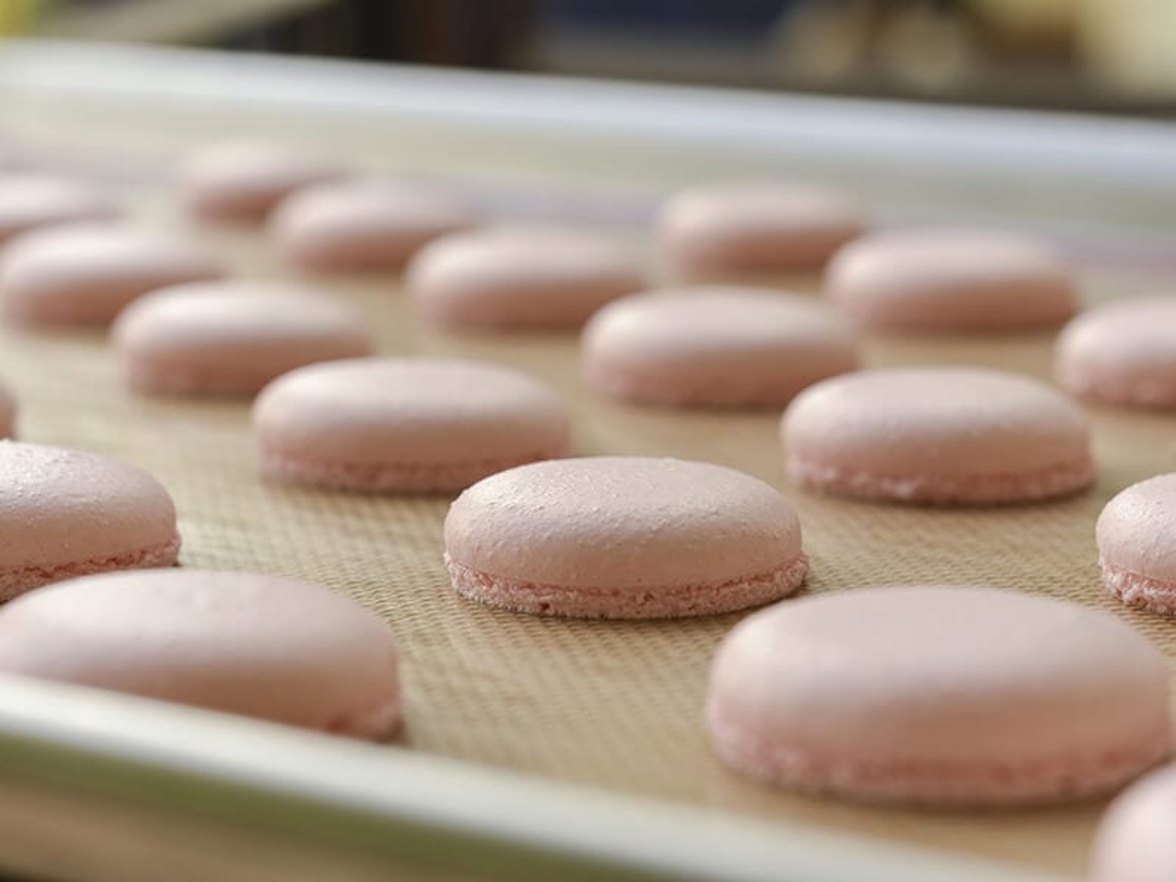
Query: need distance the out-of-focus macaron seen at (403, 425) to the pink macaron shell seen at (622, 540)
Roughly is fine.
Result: 60 millimetres
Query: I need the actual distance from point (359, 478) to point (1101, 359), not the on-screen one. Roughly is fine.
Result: 109 millimetres
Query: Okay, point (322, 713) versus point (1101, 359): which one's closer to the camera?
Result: Point (322, 713)
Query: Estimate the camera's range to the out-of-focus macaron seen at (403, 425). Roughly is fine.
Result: 402 millimetres
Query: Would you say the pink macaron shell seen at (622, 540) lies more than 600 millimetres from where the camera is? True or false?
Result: False
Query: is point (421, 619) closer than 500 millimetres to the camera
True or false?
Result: True
